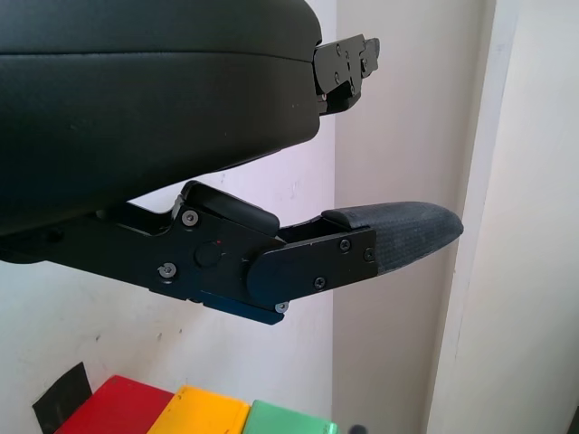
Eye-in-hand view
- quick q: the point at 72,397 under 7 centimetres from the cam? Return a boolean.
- false
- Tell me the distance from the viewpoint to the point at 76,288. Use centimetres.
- around 16.8 centimetres
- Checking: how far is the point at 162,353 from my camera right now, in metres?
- around 0.233 metres
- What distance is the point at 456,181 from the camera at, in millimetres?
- around 518 millimetres
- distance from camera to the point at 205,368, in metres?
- around 0.286 metres
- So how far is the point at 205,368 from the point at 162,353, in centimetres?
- around 6.5 centimetres
